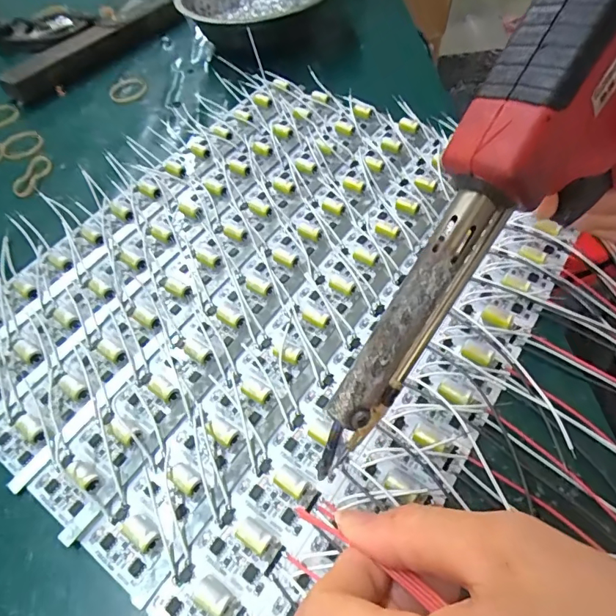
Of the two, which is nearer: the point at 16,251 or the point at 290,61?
the point at 16,251

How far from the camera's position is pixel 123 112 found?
0.36 meters

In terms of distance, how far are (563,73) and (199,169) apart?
22.5cm

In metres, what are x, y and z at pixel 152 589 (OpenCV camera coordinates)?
(-0.055, 0.099, 0.159)

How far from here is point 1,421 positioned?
20.3 cm

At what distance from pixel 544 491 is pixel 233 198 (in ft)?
0.72

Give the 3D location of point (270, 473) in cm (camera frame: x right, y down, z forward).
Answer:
(-1.5, 6.6, 18.0)

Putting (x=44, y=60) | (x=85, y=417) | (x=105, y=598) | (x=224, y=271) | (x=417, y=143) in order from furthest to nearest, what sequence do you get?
1. (x=44, y=60)
2. (x=417, y=143)
3. (x=224, y=271)
4. (x=85, y=417)
5. (x=105, y=598)

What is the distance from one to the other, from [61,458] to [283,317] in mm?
114

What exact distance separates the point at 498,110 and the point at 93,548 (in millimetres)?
204

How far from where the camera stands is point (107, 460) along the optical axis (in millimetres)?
188

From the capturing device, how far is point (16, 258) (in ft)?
0.86

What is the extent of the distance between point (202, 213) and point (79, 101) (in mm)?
199

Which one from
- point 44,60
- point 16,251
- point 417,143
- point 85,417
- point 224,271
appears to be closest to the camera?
point 85,417

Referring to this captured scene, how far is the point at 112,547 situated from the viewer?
0.17 metres

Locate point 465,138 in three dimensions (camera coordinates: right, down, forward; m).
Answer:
(0.047, -0.050, 0.134)

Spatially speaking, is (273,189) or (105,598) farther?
(273,189)

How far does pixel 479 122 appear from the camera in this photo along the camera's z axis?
0.435ft

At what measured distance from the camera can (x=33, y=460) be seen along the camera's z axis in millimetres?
190

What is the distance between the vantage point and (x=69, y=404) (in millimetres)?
205

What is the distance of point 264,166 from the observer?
0.954 ft

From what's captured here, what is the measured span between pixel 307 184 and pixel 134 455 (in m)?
0.18

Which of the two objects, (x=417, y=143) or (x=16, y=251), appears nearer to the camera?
(x=16, y=251)
